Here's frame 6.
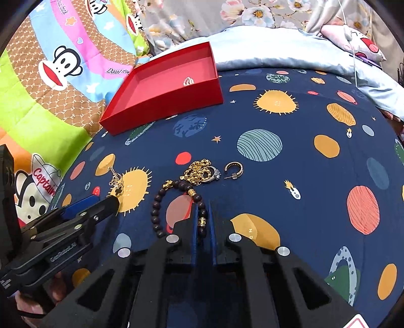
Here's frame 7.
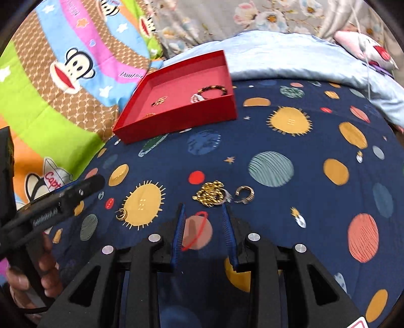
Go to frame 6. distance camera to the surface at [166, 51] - 29.6 inches
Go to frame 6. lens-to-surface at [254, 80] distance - 10.7 inches
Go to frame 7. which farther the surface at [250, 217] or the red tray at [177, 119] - The red tray at [177, 119]
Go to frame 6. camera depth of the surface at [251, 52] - 13.1 inches
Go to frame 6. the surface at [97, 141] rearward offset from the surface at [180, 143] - 4.0 inches
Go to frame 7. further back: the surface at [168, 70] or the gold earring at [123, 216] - The surface at [168, 70]
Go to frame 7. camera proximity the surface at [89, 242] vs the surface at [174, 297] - The surface at [174, 297]
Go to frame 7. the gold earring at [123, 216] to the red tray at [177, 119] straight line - 6.6 inches
